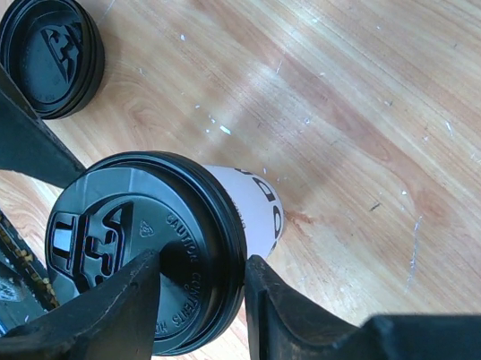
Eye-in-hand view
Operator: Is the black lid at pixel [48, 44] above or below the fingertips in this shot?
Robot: Above
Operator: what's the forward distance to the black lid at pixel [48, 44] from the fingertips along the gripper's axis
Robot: 0.200 meters
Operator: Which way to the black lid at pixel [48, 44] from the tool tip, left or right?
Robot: Left
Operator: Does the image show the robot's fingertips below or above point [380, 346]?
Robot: Above
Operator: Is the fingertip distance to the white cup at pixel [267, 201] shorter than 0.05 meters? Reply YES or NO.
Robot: NO
